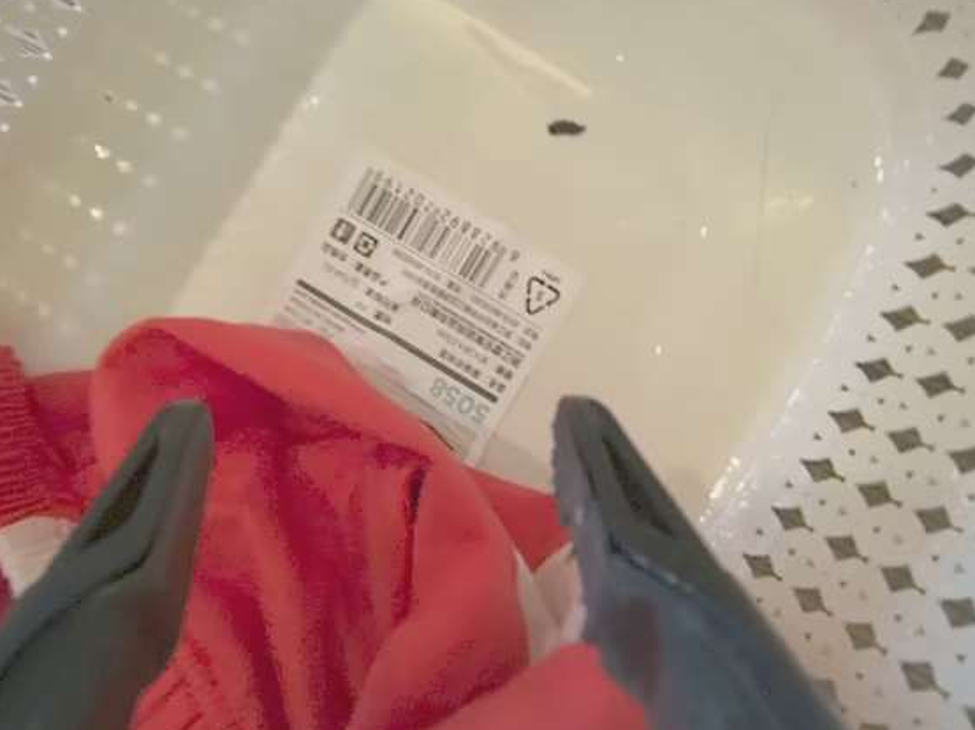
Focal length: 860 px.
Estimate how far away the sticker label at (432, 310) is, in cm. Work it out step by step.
Real size ≈ 6.5 cm
Opposite edges: (308, 236), (531, 370)
Size in the image = √((531 − 308)² + (370 − 236)²) = 260 px
Depth = focal length × real size ÷ size in the image = 860 × 6.5 ÷ 260 = 21.5 cm
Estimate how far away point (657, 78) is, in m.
0.210
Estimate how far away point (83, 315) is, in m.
0.209
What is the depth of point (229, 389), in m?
0.180
